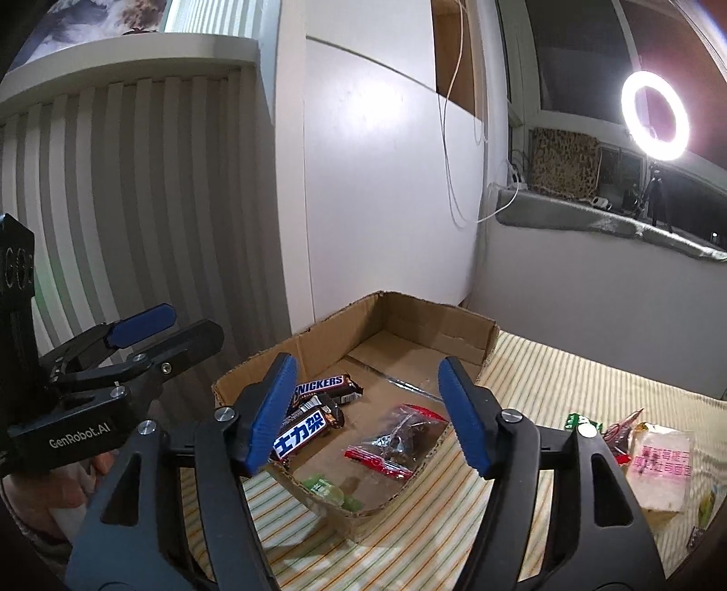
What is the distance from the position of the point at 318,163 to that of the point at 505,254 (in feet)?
2.094

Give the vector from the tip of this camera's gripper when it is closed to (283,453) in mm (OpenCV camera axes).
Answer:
(-64, 93, 55)

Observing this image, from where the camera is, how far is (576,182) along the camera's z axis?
97.2 centimetres

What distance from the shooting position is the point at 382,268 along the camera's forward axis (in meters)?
0.425

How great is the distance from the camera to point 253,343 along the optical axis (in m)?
0.396

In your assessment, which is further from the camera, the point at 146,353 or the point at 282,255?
the point at 282,255

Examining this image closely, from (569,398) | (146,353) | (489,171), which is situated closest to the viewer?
(146,353)

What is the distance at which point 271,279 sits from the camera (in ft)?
0.966

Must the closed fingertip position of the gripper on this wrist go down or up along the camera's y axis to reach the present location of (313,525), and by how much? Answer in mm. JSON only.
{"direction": "down", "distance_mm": 133}

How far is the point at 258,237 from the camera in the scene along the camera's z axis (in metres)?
0.290

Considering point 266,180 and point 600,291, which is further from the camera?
point 600,291

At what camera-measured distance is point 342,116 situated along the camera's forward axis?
11.08 inches

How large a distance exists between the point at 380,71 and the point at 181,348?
0.394 metres

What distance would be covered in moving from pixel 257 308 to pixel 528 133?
1.445m

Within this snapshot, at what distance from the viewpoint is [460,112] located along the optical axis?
20.11 inches

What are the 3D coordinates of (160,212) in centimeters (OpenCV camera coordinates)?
(-24.6, -9.0, 26.3)

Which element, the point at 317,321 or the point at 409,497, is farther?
the point at 317,321

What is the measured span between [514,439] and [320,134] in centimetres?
30.3

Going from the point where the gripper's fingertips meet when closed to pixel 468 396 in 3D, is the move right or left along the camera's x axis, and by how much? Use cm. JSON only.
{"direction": "right", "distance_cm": 3.4}

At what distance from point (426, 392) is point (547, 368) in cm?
17.0

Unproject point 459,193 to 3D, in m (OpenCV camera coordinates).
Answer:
(0.214, -0.212, 0.588)

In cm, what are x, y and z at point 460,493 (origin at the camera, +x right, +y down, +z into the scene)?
(7.5, 16.1, 16.5)

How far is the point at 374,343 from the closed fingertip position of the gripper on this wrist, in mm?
231

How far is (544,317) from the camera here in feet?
2.275

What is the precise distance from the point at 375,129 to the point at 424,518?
0.419 meters

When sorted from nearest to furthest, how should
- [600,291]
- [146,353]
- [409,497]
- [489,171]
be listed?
[146,353] < [409,497] < [600,291] < [489,171]

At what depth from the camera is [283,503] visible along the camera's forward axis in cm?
15.9
